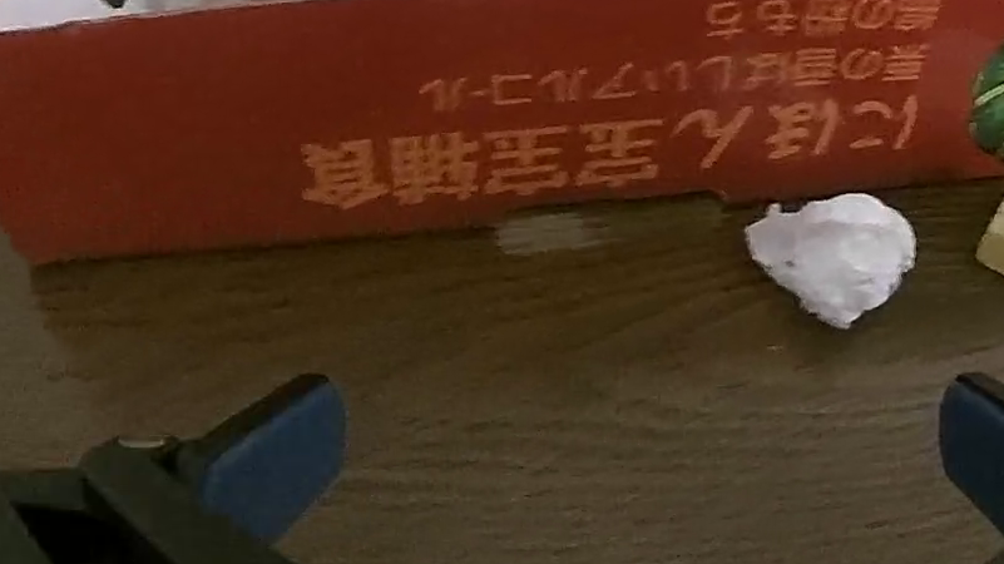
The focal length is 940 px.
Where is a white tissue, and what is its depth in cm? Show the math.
Location: (842, 253)
Edge pixels: (797, 210), (890, 296)
Size in pixels = √((890 - 797)² + (296 - 210)²) = 127 px
Actual size ≈ 3.0 cm
Depth = focal length × actual size / size in pixels = 940 × 3.0 / 127 = 22.2 cm
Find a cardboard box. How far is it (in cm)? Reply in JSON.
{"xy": [112, 129], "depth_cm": 19.0}
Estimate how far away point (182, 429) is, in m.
0.18
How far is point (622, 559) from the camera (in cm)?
16.9
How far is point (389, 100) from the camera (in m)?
0.20
